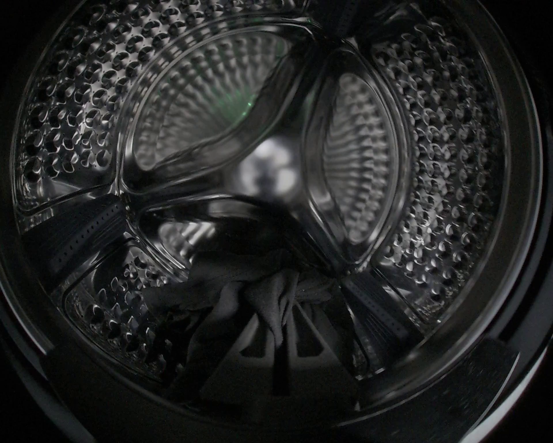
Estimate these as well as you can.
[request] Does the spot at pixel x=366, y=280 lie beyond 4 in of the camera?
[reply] yep
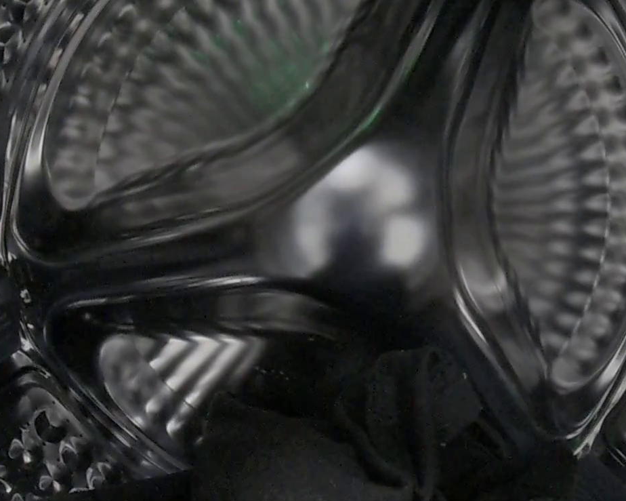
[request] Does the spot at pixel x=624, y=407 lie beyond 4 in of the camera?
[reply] yep
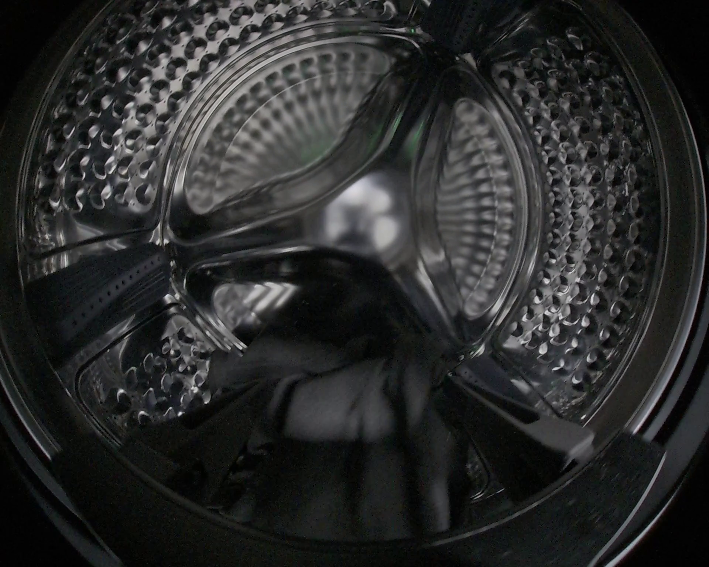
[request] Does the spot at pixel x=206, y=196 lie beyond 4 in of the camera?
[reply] yep
